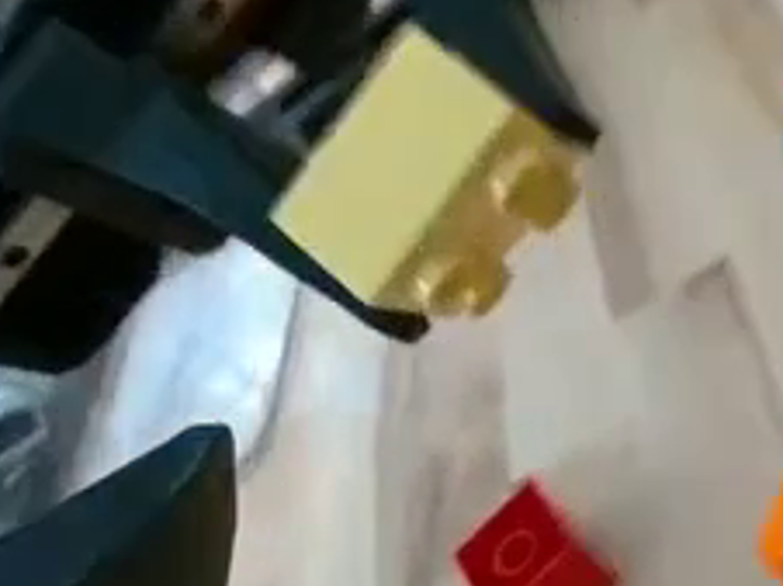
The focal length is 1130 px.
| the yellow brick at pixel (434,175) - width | 2.8 cm |
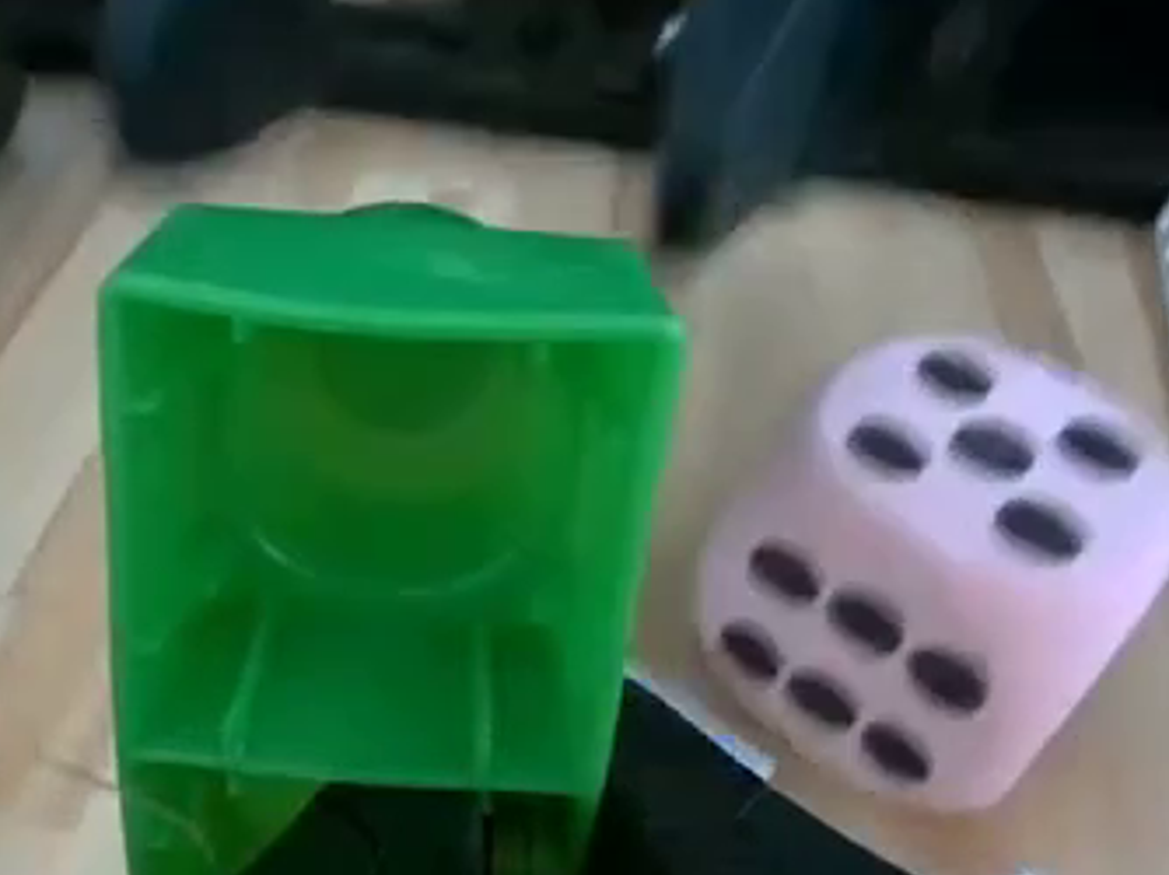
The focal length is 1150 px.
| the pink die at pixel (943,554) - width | 7.3 cm |
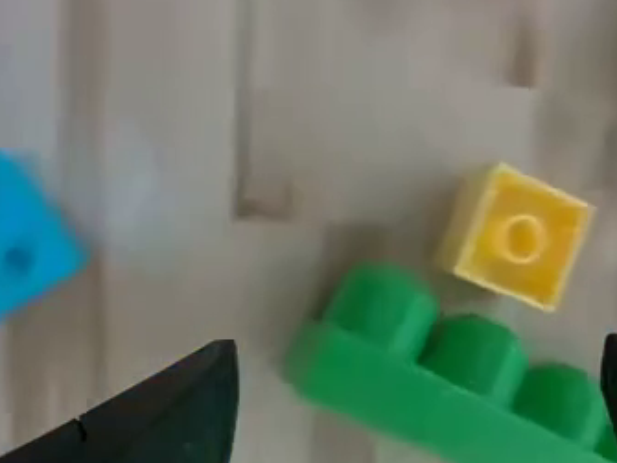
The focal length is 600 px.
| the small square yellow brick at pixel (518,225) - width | 3.6 cm |
